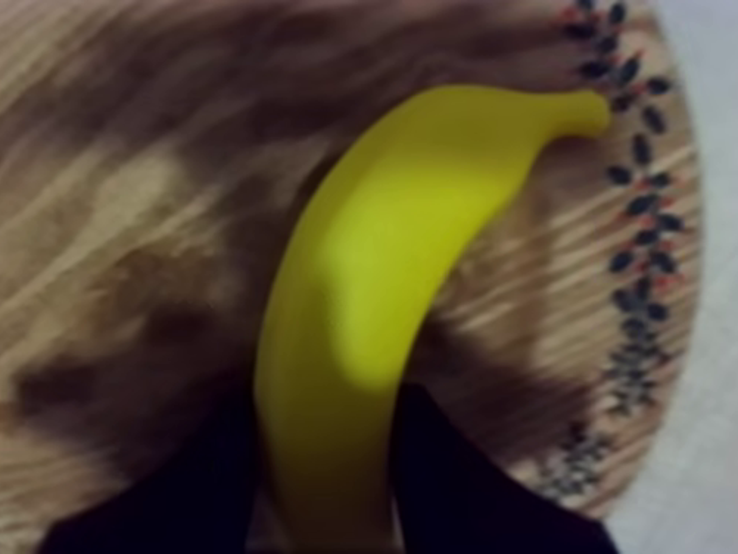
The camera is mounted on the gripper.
Query: Tell me the distance between the camera and the point at (245, 296).
Result: 0.143 m from the camera.
Query: Tell me how far into the scene the point at (43, 277) sits, measured from the camera.
Result: 0.137 m or so.
Query: Estimate how far from the lens the point at (58, 201) is.
Result: Its depth is about 0.135 m.
Query: What's the straight distance from the point at (58, 201) over to the board located at (13, 221)?
Result: Straight line: 0.015 m.
Query: Is the separation between the board located at (13, 221) and the camera under 0.21 m? Reply YES or NO.
Result: YES
Query: what is distance of the point at (709, 177) to the camera
Result: 0.153 m, roughly.
